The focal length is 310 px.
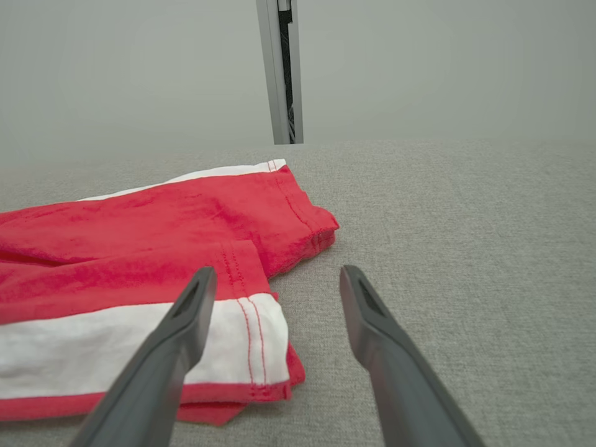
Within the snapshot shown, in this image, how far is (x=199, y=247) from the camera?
167 mm

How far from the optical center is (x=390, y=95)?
590mm

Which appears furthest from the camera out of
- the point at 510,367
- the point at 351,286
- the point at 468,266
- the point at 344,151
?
the point at 344,151

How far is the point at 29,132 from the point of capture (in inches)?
25.40

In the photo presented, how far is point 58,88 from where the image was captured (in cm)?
58.6

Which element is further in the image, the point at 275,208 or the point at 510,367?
the point at 275,208

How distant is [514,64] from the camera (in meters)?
0.546

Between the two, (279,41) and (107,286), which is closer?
(107,286)

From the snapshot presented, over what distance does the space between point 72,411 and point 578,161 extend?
1.404 ft

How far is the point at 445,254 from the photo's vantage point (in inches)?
7.93

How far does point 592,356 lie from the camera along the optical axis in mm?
146

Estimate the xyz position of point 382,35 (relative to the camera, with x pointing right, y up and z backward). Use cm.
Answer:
(14.0, 31.7, -52.8)

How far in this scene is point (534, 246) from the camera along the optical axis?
206mm

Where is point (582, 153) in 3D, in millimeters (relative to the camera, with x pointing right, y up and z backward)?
(283, 70, -322)

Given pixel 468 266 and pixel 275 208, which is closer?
pixel 468 266

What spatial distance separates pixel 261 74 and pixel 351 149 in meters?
0.319

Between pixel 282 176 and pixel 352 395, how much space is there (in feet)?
0.607

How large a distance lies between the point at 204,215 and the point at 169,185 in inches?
2.40

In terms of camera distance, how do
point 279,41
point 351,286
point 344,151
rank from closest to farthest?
point 351,286, point 344,151, point 279,41

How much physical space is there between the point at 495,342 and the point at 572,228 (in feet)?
0.414

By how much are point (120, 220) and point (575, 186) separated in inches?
14.57

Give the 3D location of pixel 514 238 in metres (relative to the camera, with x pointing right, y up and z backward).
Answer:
(0.141, -0.010, -0.212)

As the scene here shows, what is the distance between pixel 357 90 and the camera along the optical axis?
0.587 m
